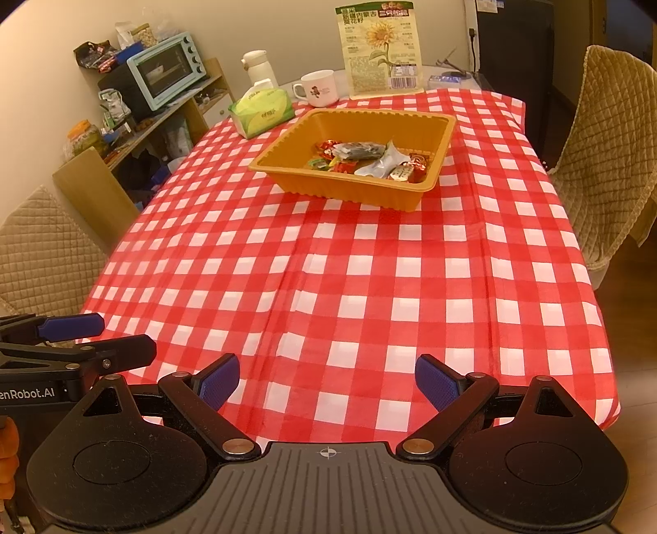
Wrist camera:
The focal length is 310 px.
real distance the tall sunflower-seed bag seen at column 379, row 51 to point column 493, row 287 ... 64 centimeters
estimated depth of the tall sunflower-seed bag seen at column 379, row 51 ... 58 centimeters
point column 493, row 287 range from camera ... 30 centimeters
foreground pick, point column 376, row 111 vs point column 277, row 324 ... Point column 277, row 324
